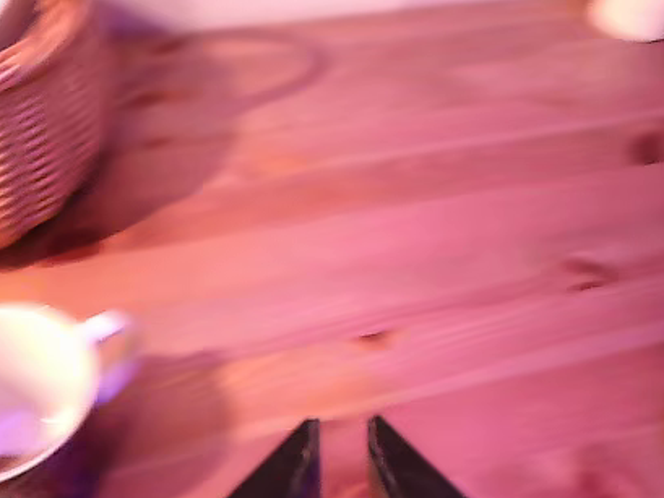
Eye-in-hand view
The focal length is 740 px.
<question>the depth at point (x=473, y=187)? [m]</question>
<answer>0.513 metres</answer>
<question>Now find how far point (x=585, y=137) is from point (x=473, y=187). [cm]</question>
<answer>11.1 centimetres</answer>
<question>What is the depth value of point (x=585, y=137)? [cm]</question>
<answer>56.1 centimetres</answer>
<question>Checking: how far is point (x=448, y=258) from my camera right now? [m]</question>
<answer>0.465 metres</answer>
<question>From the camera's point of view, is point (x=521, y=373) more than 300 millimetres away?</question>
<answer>yes</answer>
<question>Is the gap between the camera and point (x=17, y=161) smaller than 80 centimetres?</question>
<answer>yes</answer>
